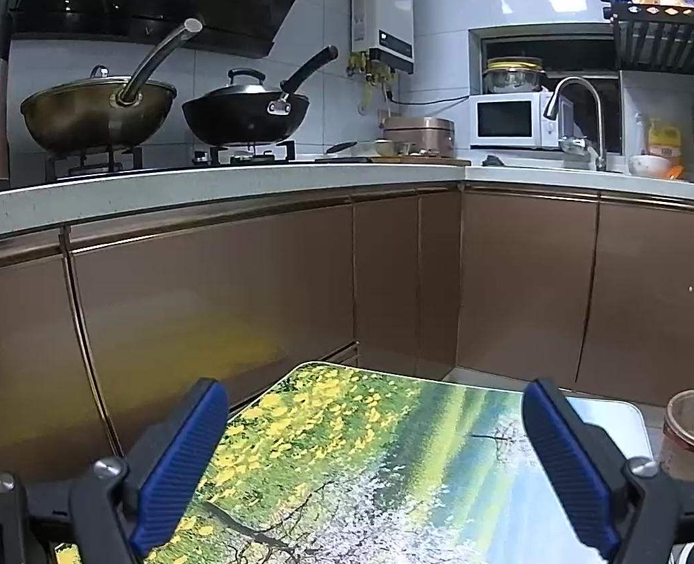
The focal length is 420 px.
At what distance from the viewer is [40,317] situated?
0.389 metres

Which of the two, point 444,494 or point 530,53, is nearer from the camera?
point 444,494

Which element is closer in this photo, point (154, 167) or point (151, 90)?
point (151, 90)

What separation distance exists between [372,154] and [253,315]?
0.910 metres

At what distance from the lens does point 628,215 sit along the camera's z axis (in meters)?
0.990

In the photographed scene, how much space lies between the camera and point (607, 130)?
1.450m

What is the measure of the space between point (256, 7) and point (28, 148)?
75.7cm

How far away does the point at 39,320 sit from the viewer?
0.388 m

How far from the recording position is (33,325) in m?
0.382

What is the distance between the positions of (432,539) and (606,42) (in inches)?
83.11

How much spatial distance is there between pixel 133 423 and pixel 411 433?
1.277ft

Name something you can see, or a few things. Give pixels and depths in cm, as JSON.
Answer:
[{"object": "low table", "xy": [382, 501], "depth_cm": 41.1}, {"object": "white counter", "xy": [247, 190], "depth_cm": 61.2}]

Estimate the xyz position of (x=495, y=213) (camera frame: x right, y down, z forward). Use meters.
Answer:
(0.471, -0.218, 1.249)

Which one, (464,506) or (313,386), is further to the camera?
(313,386)

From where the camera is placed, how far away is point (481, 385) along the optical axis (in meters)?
1.399

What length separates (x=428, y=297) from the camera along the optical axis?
1191mm

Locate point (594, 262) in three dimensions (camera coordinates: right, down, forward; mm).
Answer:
(737, -54, 1085)

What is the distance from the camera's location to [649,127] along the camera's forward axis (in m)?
1.227
